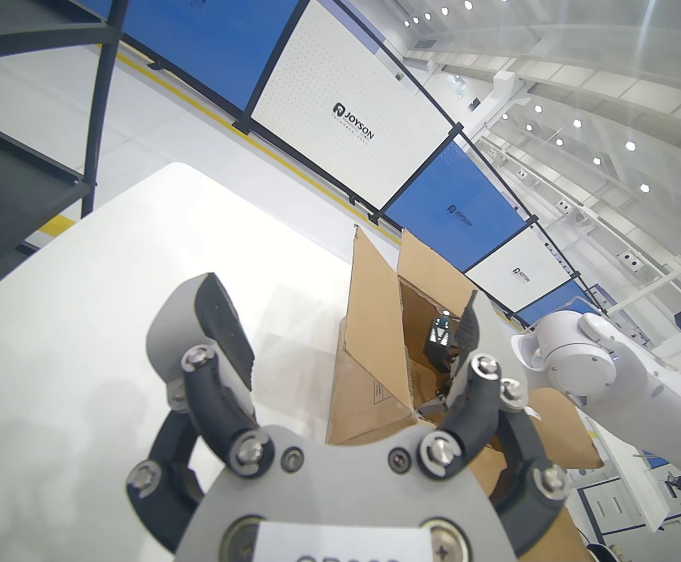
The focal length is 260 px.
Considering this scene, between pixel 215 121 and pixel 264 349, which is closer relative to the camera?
pixel 264 349

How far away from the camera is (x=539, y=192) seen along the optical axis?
18.939 ft

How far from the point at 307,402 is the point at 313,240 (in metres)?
1.469

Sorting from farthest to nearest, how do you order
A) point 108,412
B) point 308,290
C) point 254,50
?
point 254,50 > point 308,290 > point 108,412

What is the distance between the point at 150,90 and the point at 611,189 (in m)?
8.200

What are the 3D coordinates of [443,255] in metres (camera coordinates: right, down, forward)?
(1.184, -0.319, 3.087)

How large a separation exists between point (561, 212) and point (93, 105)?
302.63 inches

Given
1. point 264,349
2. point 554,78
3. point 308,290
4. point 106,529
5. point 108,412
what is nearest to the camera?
point 106,529

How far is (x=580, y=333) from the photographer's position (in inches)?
12.25

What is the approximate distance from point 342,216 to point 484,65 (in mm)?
5971

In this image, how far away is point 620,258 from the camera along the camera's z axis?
197.06 inches

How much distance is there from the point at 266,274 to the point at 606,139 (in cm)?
727.9

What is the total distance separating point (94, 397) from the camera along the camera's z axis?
0.229m

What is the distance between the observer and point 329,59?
179.4cm

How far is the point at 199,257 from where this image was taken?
0.398 m

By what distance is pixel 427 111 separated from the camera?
6.769 feet

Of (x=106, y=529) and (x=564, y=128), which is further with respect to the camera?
(x=564, y=128)

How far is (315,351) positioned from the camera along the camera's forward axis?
436 millimetres

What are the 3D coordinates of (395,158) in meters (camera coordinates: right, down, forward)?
(0.449, -1.132, 2.318)

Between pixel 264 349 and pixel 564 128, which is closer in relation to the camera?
pixel 264 349

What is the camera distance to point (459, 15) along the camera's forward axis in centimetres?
485.2

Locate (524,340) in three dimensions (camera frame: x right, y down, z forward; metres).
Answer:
(0.270, 0.091, 0.379)

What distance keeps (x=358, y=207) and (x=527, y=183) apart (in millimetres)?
5405
